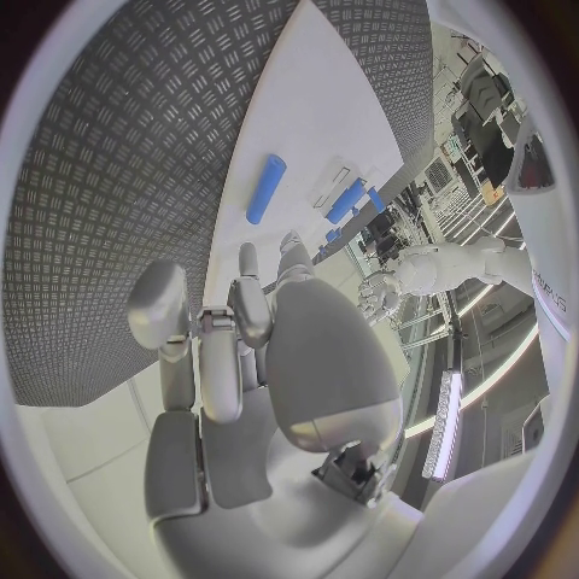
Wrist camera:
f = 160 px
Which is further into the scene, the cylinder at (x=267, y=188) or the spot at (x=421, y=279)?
the spot at (x=421, y=279)

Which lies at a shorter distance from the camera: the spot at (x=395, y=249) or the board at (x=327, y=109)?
the board at (x=327, y=109)

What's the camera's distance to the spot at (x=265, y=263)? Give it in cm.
28.8 centimetres

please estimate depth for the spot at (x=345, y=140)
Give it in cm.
13.0 centimetres

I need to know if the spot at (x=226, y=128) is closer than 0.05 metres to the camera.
no

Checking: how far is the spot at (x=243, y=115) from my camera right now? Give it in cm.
7.4 centimetres

